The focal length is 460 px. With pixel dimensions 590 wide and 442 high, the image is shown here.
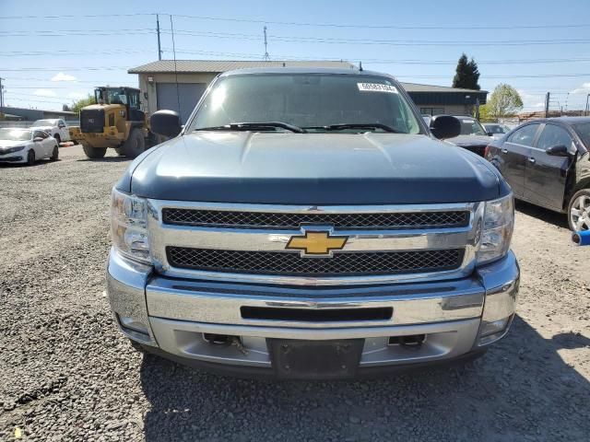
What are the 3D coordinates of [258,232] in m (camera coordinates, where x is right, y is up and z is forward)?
(-0.16, -0.05, 2.00)

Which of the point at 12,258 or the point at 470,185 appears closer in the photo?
the point at 470,185

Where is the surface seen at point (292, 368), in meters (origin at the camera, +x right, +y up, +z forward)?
(-0.01, -0.67, 2.06)

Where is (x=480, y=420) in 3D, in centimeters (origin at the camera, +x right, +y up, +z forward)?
(95, -102, 235)

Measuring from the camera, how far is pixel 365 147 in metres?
2.50

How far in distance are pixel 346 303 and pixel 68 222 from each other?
19.9ft

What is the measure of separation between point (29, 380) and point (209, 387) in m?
1.05

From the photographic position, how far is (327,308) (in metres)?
1.97

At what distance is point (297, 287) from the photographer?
6.71 feet

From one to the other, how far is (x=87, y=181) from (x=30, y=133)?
784cm

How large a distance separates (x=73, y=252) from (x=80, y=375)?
112 inches

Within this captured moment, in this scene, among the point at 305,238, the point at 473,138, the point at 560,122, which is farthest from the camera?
the point at 473,138

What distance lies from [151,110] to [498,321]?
1240 inches

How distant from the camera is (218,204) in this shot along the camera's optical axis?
1994 mm

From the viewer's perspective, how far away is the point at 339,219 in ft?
6.57

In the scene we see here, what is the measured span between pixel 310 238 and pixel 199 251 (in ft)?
1.70

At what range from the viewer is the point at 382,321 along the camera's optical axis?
2010 mm

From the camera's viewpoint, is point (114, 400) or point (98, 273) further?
point (98, 273)

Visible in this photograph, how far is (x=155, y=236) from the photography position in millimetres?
2094

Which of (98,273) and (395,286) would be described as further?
(98,273)

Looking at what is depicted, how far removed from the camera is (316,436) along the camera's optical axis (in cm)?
222

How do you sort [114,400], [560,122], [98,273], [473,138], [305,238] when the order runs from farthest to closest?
1. [473,138]
2. [560,122]
3. [98,273]
4. [114,400]
5. [305,238]

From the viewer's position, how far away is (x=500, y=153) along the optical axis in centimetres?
788
